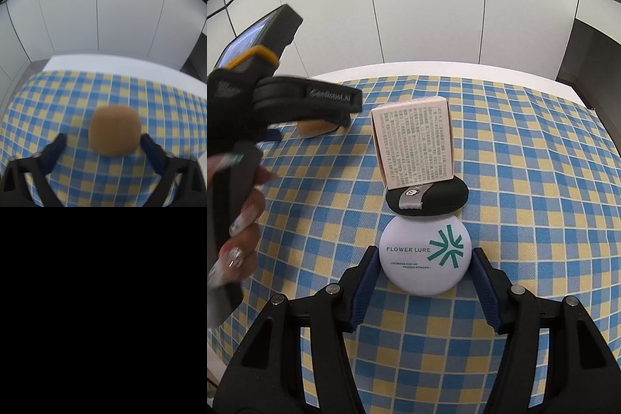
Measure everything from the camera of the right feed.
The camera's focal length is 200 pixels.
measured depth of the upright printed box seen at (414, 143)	4 inches.
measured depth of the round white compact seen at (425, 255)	4 inches.
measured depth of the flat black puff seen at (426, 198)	4 inches.
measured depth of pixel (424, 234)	5 inches.
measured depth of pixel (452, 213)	5 inches.
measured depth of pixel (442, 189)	5 inches.
